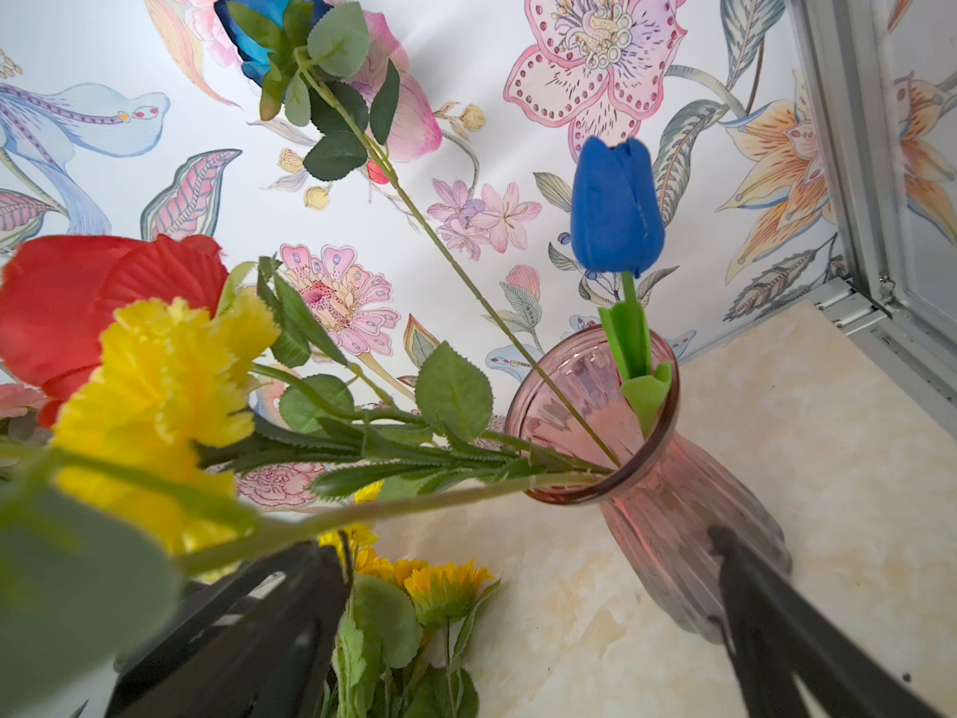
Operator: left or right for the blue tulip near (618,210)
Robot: right
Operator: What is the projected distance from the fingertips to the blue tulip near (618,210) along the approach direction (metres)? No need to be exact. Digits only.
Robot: 0.08
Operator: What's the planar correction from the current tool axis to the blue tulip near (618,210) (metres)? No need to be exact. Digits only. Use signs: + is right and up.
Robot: (0.03, 0.07)
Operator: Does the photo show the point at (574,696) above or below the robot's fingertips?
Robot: below
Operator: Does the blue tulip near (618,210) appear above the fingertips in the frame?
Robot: yes
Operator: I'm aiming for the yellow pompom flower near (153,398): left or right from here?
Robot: left
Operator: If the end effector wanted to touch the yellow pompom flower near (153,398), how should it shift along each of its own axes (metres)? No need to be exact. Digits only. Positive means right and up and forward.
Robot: (-0.09, 0.04, 0.01)
